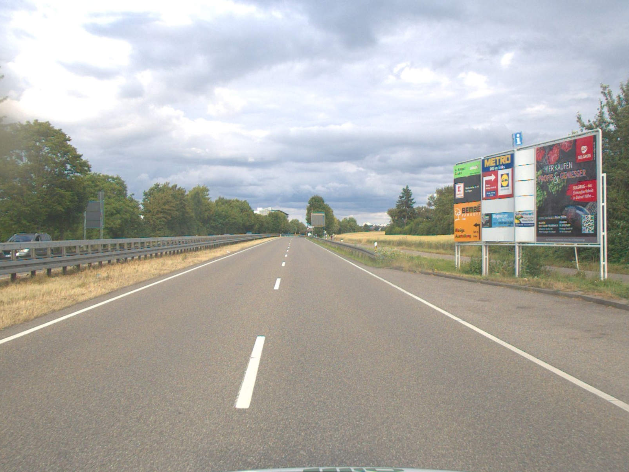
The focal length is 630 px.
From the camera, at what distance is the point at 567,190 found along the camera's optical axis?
17695 millimetres

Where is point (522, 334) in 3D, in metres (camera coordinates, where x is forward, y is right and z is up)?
(9.99, 3.27, -1.48)

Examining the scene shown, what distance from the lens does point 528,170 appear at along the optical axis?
1940 cm

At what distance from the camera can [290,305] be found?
13.6m

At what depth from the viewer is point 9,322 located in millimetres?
10281

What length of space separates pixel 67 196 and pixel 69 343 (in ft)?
151

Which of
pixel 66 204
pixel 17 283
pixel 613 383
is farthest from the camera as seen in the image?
pixel 66 204

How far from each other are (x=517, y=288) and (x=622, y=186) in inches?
518

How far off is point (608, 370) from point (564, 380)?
3.00 feet

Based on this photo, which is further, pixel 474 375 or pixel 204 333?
pixel 204 333

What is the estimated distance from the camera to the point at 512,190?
2036 cm

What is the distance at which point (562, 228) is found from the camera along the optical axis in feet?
58.8

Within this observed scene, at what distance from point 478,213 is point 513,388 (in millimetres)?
16550

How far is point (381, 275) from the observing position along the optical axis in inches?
935

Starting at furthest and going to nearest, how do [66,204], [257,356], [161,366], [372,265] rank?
[66,204], [372,265], [257,356], [161,366]

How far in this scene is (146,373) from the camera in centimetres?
704

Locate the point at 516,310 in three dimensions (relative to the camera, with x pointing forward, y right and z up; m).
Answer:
(12.97, 4.14, -1.45)

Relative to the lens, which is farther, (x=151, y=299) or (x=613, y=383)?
(x=151, y=299)

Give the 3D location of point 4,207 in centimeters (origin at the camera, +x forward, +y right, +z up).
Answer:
(4783, -2331, 204)

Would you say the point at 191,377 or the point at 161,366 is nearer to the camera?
the point at 191,377

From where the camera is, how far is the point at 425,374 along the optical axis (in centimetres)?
712

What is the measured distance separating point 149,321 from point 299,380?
15.9 feet

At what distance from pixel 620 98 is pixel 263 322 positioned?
2533 cm
